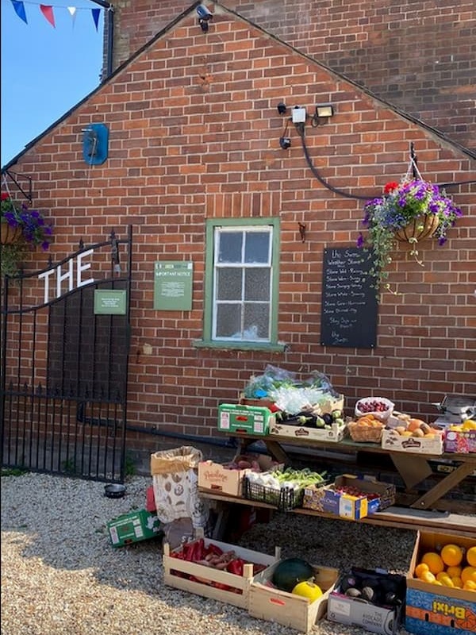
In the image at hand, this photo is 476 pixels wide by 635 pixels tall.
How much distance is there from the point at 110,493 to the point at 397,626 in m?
3.39

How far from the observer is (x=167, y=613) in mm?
4172

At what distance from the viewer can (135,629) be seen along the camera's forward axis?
3.94m

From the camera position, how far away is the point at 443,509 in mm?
5121

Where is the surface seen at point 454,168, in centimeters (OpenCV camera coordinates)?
(206, -142, 621)

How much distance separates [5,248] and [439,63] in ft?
20.9

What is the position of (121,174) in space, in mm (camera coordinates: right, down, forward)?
(-1358, -1673, 7602)

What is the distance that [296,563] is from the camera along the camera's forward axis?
4.47 m

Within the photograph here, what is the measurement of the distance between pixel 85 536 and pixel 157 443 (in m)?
1.92

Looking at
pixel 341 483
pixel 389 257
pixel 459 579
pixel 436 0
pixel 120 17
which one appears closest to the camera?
pixel 459 579

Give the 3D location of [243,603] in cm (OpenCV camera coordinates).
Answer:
(4, 188, 429)

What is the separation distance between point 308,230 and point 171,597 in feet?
12.6

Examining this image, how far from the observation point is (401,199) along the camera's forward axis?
5.78m

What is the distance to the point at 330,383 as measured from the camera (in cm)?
644

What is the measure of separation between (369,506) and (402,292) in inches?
97.6

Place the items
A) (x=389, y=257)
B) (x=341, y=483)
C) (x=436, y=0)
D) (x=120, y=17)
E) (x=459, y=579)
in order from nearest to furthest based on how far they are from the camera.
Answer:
(x=459, y=579), (x=341, y=483), (x=389, y=257), (x=436, y=0), (x=120, y=17)

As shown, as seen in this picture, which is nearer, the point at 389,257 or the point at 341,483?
the point at 341,483

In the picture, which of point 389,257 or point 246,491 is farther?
point 389,257

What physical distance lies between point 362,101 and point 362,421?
339 cm

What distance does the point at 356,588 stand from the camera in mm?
4309

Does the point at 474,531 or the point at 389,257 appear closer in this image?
the point at 474,531

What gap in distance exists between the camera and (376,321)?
645 cm

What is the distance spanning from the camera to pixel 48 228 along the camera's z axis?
7.80 meters
